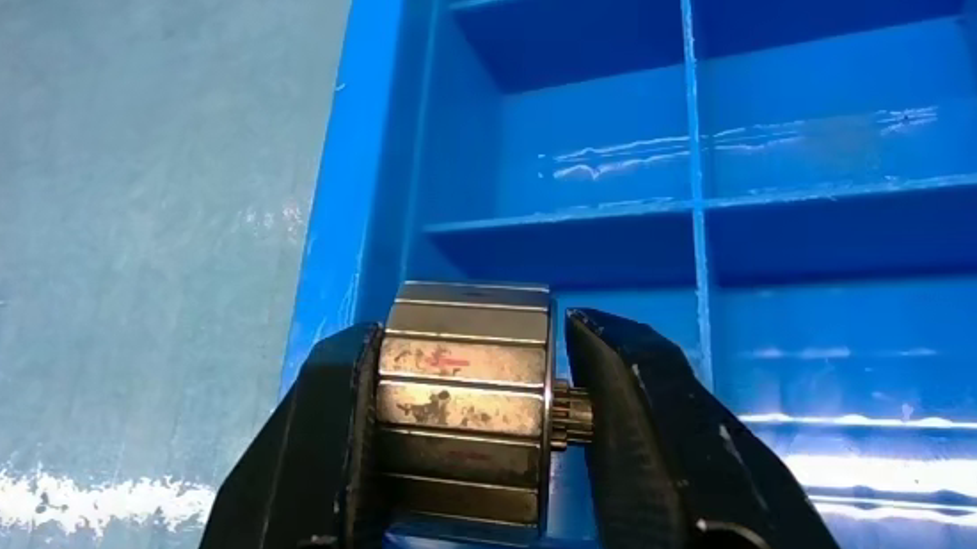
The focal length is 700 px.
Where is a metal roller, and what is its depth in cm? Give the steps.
Location: (475, 414)
Opposite edges: (479, 539), (488, 287)
Apparent span = sqrt((488 - 479)^2 + (539 - 287)^2) = 252 px
Actual span ≈ 3.3 cm
Depth = focal length * actual span / apparent span = 700 * 3.3 / 252 = 9.2 cm
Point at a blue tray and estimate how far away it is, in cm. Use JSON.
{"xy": [759, 64], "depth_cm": 15.0}
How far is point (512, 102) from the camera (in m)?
0.173
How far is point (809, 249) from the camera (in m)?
0.119
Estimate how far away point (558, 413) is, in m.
0.089
